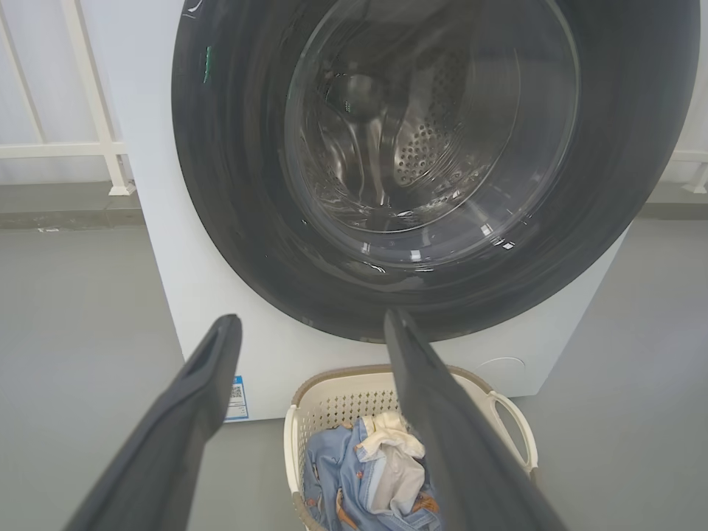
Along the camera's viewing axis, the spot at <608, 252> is 19.6 in out.
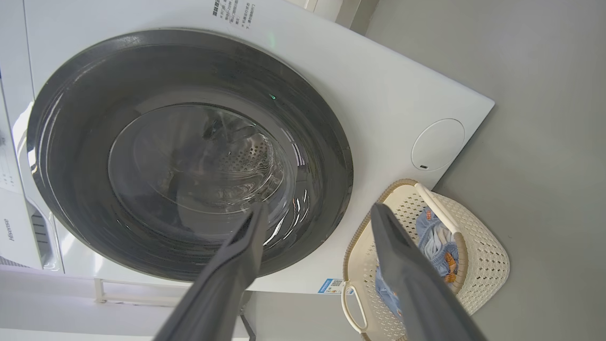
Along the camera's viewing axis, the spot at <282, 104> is 13.6 in out.
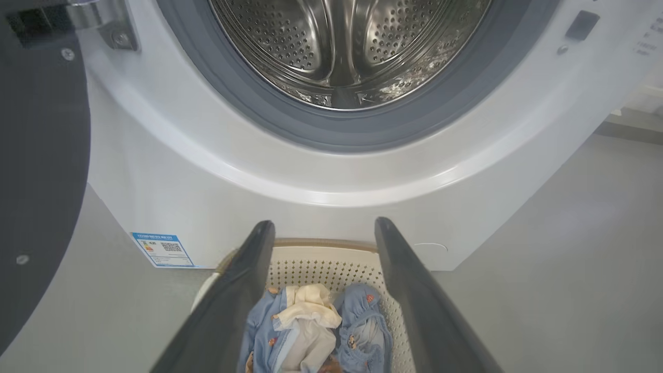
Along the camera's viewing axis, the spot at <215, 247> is 15.7 in out.
